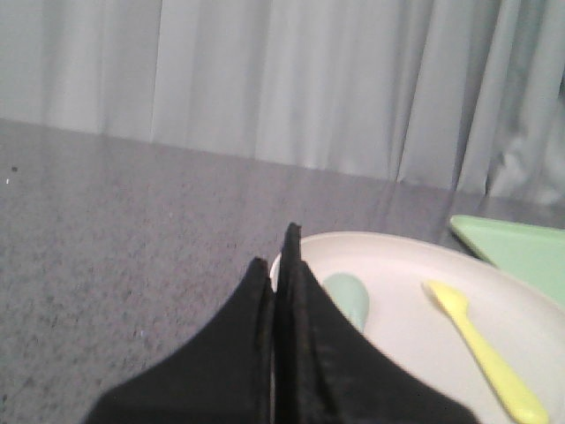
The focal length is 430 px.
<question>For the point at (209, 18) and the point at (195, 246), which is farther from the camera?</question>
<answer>point at (209, 18)</answer>
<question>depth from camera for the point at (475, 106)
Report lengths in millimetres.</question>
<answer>749</answer>
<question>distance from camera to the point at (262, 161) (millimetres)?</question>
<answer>775</answer>
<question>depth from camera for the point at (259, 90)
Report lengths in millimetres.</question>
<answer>738</answer>
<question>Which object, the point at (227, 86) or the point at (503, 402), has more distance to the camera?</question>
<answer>point at (227, 86)</answer>
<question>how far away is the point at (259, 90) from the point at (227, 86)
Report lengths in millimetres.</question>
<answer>56</answer>
